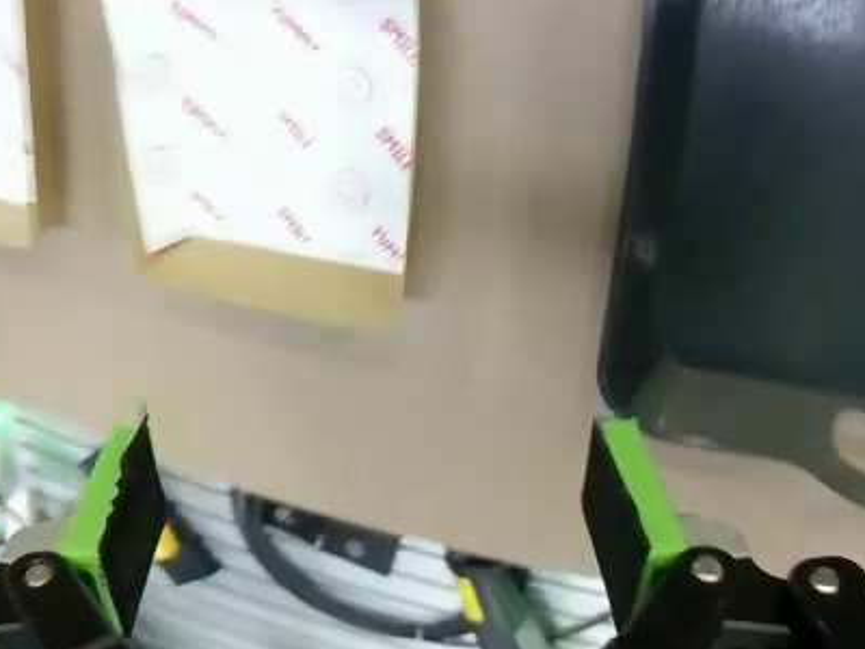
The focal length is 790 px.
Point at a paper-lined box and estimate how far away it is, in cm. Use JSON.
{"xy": [277, 128], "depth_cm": 33.0}
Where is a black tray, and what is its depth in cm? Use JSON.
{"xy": [840, 74], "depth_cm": 23.4}
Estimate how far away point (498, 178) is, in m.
0.302
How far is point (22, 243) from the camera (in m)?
0.377
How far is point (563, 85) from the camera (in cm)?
28.1
